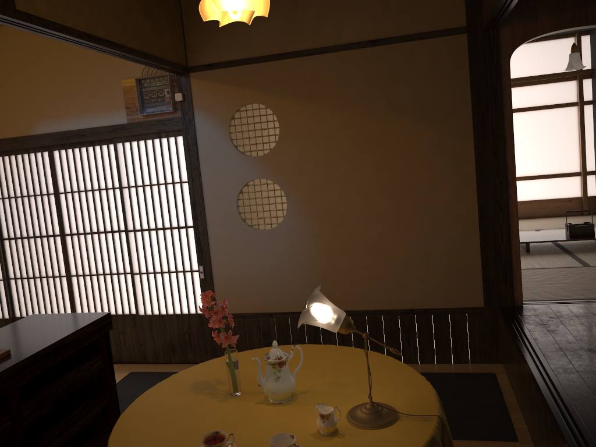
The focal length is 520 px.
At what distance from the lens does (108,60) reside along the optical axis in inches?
170

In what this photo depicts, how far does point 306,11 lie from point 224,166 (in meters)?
1.35

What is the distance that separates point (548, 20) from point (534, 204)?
4638 millimetres

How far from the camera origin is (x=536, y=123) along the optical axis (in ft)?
37.4

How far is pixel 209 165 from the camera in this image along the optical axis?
4.22 m

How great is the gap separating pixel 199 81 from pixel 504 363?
10.4 feet

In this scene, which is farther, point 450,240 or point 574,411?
point 450,240

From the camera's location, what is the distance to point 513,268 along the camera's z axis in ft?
12.4

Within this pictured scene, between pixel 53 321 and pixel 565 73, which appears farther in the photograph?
pixel 565 73

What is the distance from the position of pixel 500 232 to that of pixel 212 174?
7.47 feet

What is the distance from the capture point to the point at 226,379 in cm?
241

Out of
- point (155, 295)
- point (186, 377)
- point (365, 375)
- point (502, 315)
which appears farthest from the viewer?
point (155, 295)

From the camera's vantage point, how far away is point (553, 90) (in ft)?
37.1

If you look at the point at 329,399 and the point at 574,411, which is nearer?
the point at 329,399

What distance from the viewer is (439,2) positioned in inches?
145

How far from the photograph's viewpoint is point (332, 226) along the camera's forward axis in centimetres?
405

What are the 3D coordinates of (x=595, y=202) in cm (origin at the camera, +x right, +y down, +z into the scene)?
(430, -9, 746)

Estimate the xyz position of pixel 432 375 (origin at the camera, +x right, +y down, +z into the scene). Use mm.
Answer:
(986, 1224, 3792)

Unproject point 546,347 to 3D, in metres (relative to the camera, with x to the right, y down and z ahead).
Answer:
(1.46, 0.82, 3.03)

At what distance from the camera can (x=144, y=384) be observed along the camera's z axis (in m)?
4.13

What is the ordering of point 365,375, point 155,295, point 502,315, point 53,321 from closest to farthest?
point 365,375, point 53,321, point 502,315, point 155,295

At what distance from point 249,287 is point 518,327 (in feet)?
6.73

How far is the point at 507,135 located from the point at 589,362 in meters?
1.63
